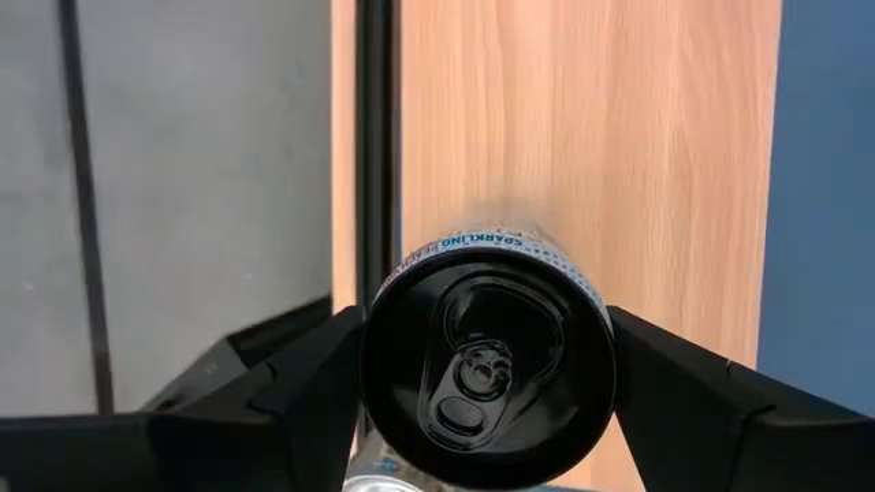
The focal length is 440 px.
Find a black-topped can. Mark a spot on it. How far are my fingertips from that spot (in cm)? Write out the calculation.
Where the fingertips would meet: at (482, 326), depth ~ 11.0 cm
Black-topped can: at (490, 371), depth ~ 8.8 cm
Ahead = object depth - fingertip depth = 8.8 - 11.0 = -2.2 cm
Right of the fingertips ~ 0.0 cm
Down from the fingertips ~ 0.5 cm
Distance = sqrt(ahead**2 + right**2 + down**2) = sqrt((-2.2)**2 + 0.0**2 + 0.5**2) = 2.3 cm
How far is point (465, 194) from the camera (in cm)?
26.6
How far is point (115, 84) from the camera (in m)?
1.345
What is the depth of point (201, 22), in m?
1.245
